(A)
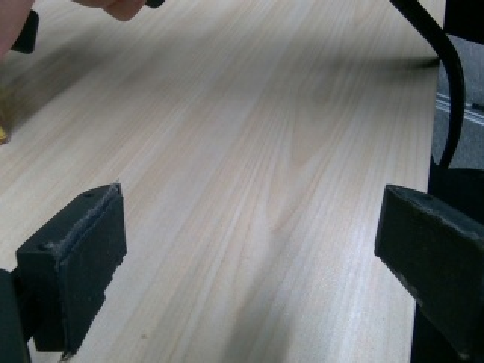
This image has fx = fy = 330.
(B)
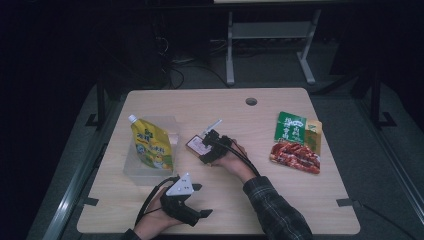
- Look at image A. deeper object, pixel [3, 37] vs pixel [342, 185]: pixel [342, 185]
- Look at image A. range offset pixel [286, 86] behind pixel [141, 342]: 3.5 inches
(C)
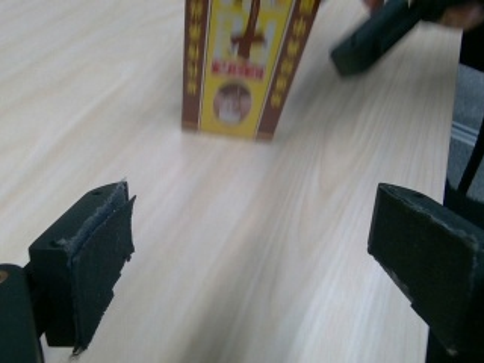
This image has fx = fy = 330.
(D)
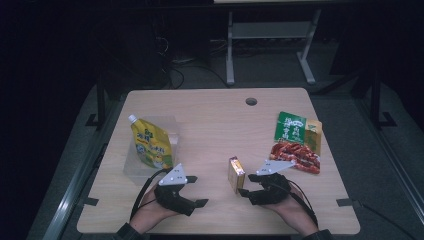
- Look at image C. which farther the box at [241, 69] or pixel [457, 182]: pixel [457, 182]
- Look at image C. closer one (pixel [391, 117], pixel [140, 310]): pixel [140, 310]
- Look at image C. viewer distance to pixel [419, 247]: 3.1 inches
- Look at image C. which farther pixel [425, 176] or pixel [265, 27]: pixel [425, 176]
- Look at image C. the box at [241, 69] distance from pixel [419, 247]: 5.1 inches
